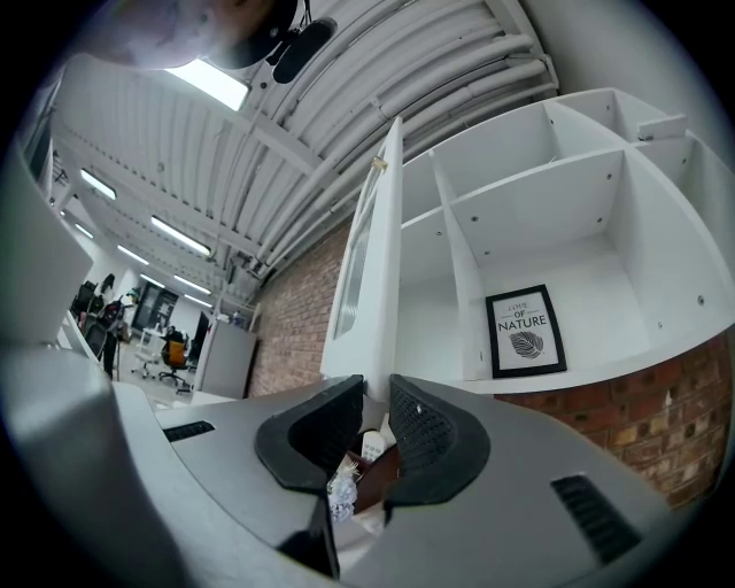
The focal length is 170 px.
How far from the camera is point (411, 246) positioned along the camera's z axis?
0.42 metres

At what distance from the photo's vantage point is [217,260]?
9.606ft

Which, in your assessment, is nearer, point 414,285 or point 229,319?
point 414,285

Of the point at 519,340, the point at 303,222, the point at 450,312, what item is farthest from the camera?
the point at 303,222

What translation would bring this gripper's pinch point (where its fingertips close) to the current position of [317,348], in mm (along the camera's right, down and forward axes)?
(-318, 286, 869)

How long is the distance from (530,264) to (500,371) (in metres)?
0.27

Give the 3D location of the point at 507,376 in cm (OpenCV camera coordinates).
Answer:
(27.2, 17.2, 28.1)

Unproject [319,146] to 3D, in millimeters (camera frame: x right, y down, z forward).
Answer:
(-467, -1286, 1248)

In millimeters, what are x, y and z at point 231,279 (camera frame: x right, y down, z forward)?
(-3106, -257, 3221)

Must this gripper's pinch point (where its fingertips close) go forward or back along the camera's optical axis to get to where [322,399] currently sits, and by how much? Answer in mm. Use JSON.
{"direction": "back", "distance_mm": 31}

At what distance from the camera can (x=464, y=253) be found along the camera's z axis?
302 mm

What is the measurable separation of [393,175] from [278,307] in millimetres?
2059

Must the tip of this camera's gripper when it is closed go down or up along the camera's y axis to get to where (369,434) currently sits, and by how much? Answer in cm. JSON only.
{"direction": "down", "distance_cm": 23.6}

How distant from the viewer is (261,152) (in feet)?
4.14

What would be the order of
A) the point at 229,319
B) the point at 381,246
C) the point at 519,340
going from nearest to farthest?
the point at 381,246, the point at 519,340, the point at 229,319

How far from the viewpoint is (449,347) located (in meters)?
0.41

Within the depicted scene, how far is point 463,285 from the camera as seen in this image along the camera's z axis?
0.23m

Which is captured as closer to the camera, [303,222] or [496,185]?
[496,185]

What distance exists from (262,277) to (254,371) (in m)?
1.65

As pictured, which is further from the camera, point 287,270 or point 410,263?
point 287,270

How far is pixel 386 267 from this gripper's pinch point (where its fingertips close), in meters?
0.08

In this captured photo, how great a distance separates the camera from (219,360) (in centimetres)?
151.3

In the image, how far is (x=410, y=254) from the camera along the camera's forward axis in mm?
444

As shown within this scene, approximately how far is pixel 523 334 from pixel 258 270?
3.24m

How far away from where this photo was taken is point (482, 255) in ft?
1.32

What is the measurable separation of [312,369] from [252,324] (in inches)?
81.15

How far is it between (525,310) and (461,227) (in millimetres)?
236
